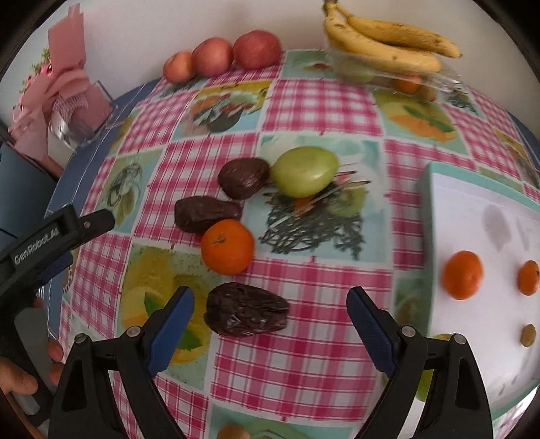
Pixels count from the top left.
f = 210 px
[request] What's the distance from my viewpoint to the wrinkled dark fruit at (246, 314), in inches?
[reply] Depth: 4.3in.
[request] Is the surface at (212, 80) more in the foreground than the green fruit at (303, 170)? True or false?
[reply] False
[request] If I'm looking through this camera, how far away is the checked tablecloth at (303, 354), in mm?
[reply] Approximately 117mm.
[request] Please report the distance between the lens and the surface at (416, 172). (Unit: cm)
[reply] Close to 13.9cm.
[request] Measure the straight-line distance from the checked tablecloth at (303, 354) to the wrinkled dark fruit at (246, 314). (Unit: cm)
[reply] Estimated: 5.0cm.
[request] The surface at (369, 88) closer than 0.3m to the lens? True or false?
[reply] True
